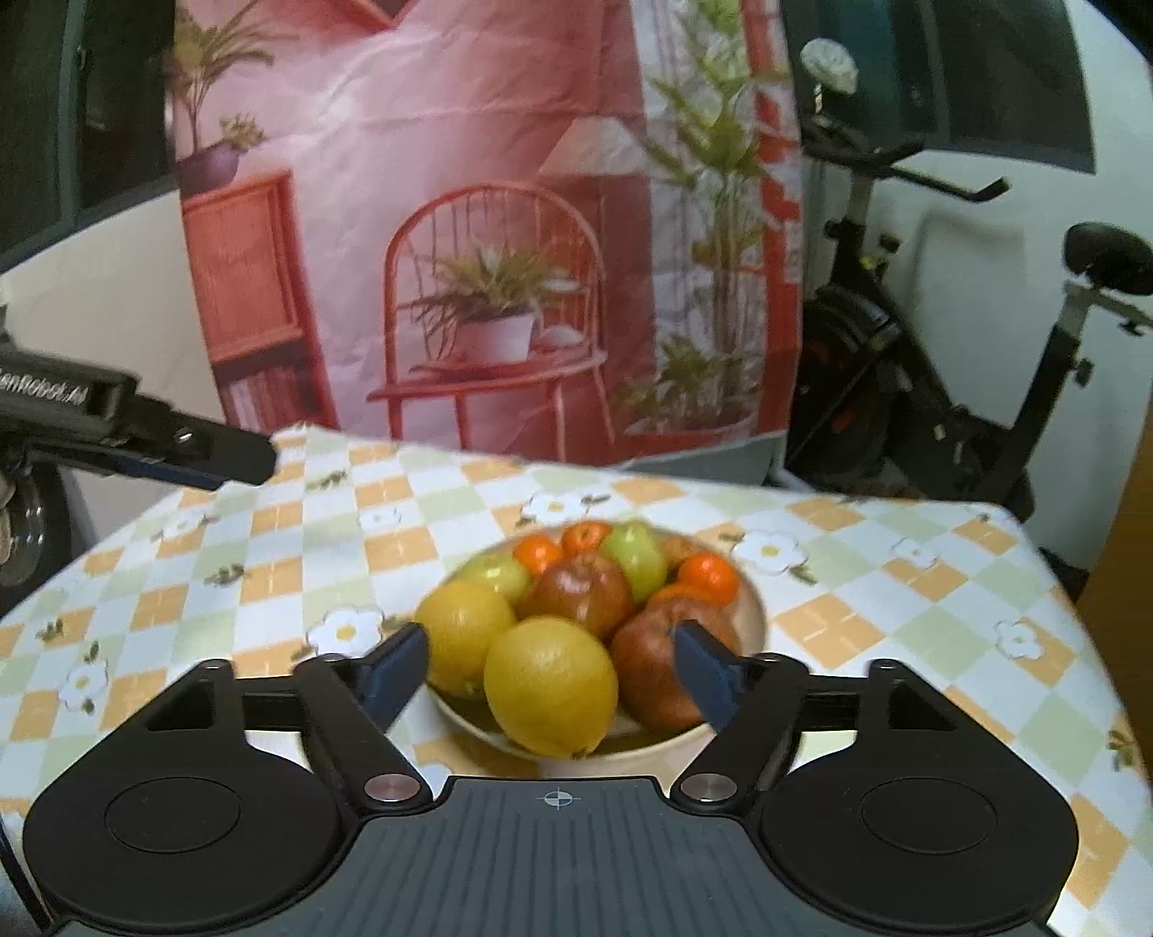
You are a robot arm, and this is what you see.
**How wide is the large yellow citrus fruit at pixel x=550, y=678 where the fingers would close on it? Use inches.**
Best guess: 2.2 inches.

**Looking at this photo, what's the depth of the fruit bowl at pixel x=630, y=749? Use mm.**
227 millimetres or so.

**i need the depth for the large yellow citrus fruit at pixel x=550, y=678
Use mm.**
201 millimetres.

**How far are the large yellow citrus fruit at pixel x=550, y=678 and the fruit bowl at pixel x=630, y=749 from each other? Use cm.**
Best guess: 6.4 centimetres.

